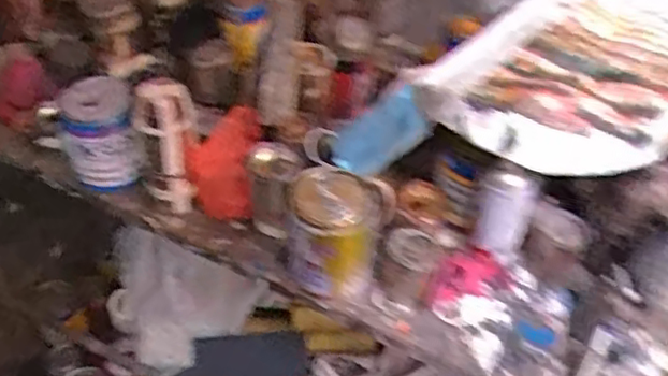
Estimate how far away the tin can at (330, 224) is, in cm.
86.5
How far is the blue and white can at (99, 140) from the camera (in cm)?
97.8
